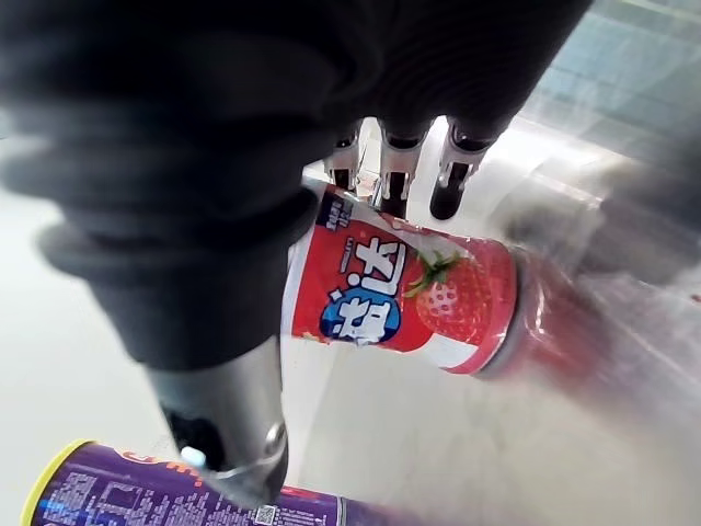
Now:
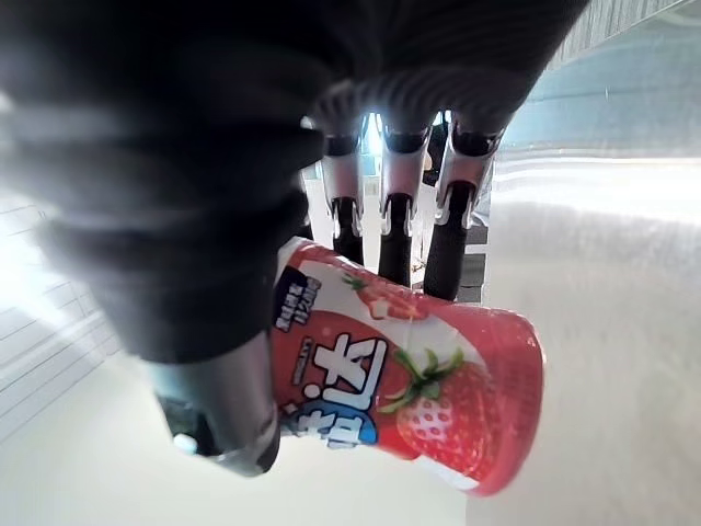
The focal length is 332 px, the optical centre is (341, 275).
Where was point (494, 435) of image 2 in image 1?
moved
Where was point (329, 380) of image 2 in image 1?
moved
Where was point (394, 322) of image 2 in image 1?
moved
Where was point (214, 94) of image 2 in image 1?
on the gripper
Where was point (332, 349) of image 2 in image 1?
moved
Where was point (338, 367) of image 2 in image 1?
moved
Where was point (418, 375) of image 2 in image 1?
moved
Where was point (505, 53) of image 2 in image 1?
on the gripper
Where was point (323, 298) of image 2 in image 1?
moved
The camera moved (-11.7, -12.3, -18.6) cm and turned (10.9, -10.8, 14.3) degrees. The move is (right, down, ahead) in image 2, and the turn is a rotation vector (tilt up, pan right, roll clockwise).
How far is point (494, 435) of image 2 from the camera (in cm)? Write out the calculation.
Match in image 1: it moved, so can't triangulate
Estimated depth ≈ 9.2 cm
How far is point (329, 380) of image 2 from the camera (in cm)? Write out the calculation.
Match in image 1: it moved, so can't triangulate
Estimated depth ≈ 9.3 cm
